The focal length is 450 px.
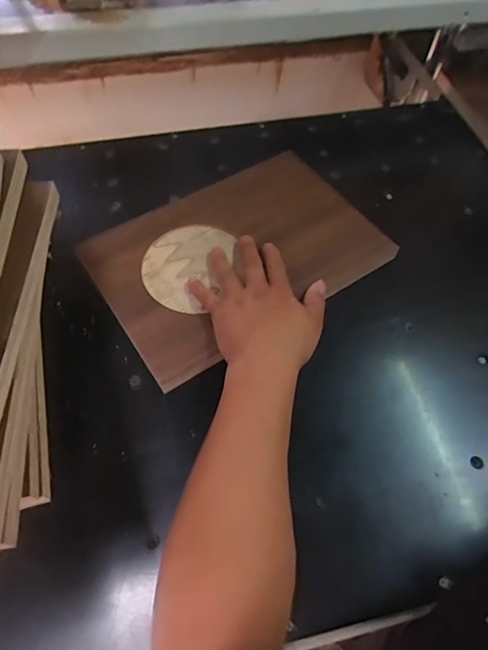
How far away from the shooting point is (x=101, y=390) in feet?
1.375

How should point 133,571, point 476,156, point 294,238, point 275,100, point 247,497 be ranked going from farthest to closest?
point 275,100
point 476,156
point 294,238
point 133,571
point 247,497

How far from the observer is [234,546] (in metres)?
0.289

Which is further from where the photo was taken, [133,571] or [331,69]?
[331,69]

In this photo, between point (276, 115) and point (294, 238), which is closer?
point (294, 238)

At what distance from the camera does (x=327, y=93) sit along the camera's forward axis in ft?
2.809

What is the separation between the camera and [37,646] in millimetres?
320

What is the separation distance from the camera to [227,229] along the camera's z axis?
50.9cm

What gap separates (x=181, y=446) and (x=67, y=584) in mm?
133

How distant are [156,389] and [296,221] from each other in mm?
250

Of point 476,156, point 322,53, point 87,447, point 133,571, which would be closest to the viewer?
point 133,571

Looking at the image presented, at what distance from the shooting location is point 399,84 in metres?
0.728

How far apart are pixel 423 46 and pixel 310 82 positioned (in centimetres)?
20.8

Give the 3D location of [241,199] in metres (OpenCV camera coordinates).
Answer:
(-0.003, -0.147, 0.524)

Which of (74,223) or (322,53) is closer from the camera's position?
(74,223)

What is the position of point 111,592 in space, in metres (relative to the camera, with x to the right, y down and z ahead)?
(-0.101, 0.204, 0.340)

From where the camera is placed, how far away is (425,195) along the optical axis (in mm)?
583

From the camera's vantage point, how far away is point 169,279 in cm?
46.7

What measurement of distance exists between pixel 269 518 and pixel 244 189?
368mm

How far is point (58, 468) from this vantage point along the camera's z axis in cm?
38.5

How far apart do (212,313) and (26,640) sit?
293 mm

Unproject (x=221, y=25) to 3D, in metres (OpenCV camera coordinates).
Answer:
(-0.027, -0.356, 0.531)

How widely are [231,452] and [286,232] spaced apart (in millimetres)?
279
